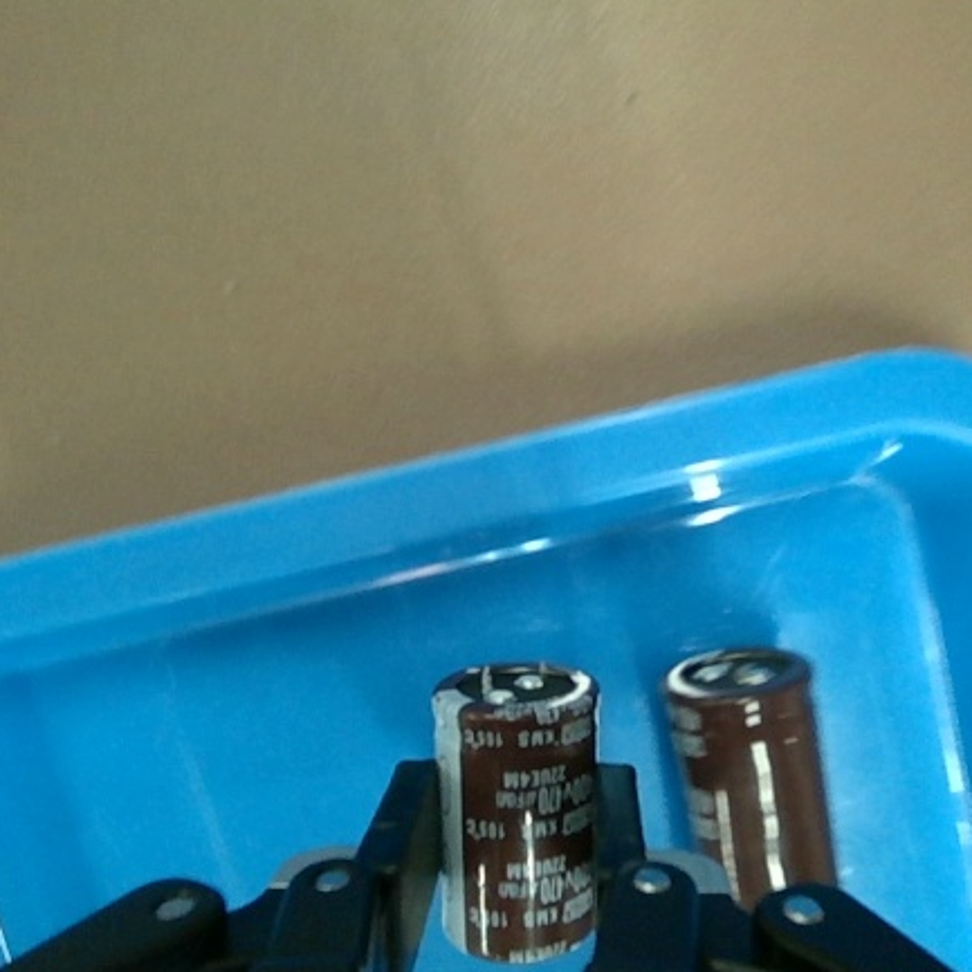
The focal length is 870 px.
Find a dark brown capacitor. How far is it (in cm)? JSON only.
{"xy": [744, 719], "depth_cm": 15.8}
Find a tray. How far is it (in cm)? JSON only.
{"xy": [90, 719], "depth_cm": 18.7}
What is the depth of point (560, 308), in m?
0.178
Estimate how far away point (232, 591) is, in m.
0.155
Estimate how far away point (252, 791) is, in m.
0.189
